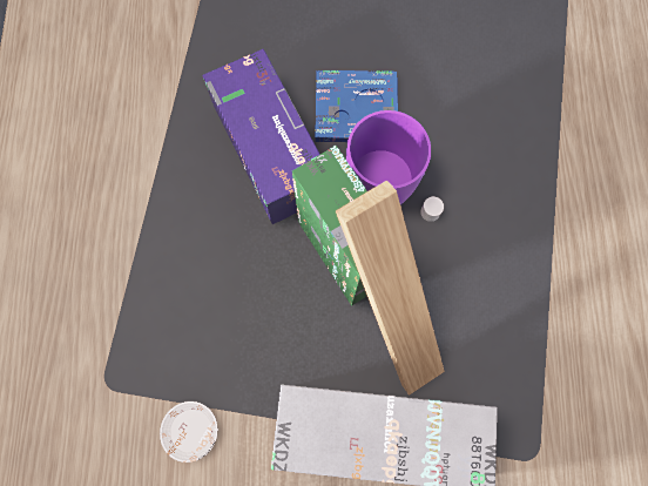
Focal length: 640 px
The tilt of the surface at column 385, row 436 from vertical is 90 deg.
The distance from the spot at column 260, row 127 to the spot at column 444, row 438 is 31cm.
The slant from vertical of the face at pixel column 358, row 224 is 29 deg.
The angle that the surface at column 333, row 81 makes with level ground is 0 deg.
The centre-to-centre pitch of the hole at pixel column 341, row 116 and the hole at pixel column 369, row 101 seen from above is 3cm.
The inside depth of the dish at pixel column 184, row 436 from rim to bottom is 1cm.
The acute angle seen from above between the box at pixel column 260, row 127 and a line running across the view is 63 deg.
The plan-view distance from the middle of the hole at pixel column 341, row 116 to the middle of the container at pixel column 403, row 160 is 8cm.
